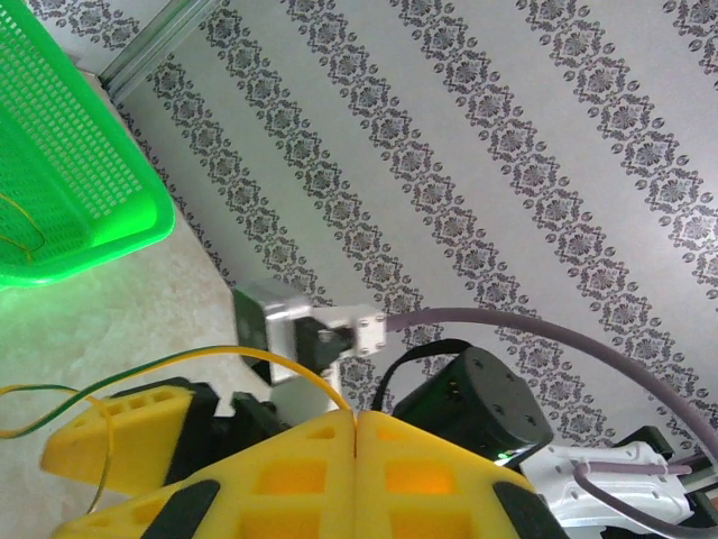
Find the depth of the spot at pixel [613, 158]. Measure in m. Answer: Roughly 0.604 m
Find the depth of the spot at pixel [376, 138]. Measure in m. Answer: Roughly 0.685 m
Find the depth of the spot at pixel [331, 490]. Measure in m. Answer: Roughly 0.063 m
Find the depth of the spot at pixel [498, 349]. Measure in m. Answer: Roughly 0.687 m
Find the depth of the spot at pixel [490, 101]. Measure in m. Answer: Roughly 0.634 m
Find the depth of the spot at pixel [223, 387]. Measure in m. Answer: Roughly 0.565 m
